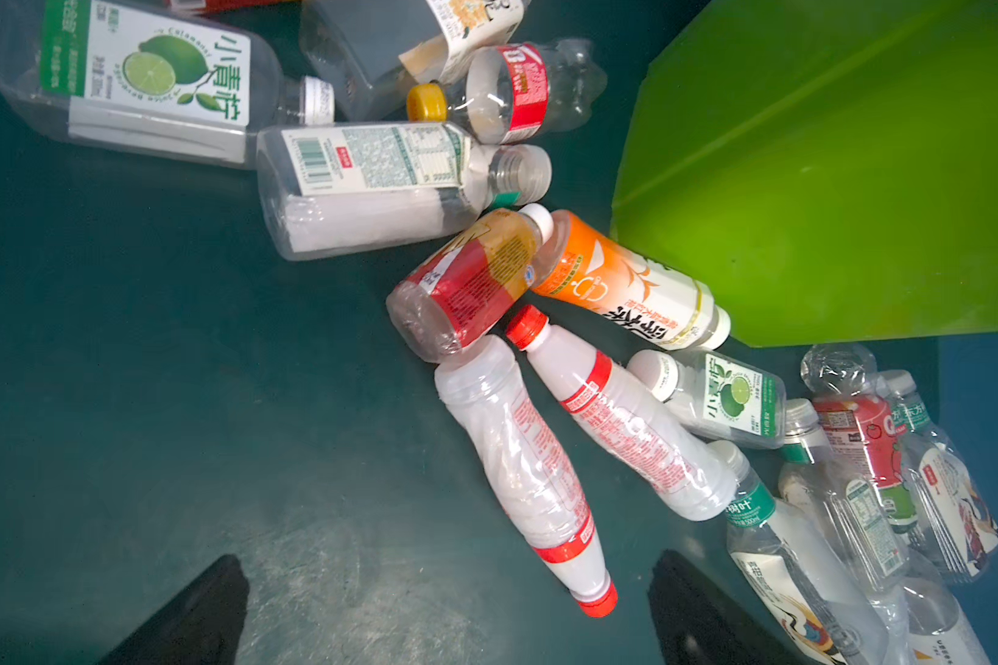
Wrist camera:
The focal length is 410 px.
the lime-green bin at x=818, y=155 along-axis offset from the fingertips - 18.6 centimeters.
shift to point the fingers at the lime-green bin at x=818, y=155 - Right 21.4 centimeters / up 6.8 centimeters.
